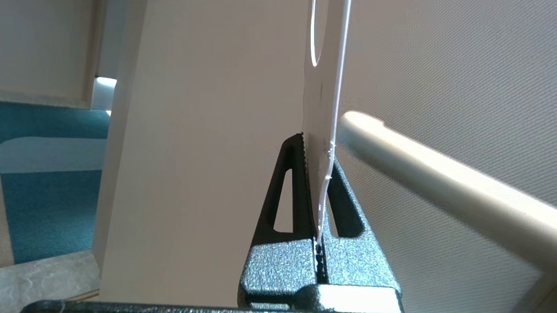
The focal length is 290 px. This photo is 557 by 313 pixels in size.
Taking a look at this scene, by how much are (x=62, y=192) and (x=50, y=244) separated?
0.378 meters

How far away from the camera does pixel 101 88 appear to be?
2.483m

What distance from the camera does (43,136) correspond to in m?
1.860

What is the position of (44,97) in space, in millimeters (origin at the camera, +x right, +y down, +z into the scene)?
(-1823, -457, 2274)

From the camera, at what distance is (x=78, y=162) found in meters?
1.709

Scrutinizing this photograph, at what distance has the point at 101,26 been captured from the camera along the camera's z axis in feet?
7.811

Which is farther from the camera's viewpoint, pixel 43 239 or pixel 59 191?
pixel 59 191

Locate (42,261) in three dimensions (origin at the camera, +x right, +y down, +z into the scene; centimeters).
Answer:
(-87.5, 39.1, 107.4)

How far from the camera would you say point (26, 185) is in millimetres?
1437

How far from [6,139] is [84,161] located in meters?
0.470

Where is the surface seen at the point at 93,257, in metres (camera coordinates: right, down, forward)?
(-0.738, 0.404, 1.159)

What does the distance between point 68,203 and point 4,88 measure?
1386mm

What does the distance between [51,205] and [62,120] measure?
1.031m

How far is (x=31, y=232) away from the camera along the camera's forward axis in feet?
3.918

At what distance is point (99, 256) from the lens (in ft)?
3.555

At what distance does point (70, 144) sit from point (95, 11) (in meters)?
1.173

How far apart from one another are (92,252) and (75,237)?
0.440 feet

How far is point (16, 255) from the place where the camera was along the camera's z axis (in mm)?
1086

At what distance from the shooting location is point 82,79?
95.24 inches
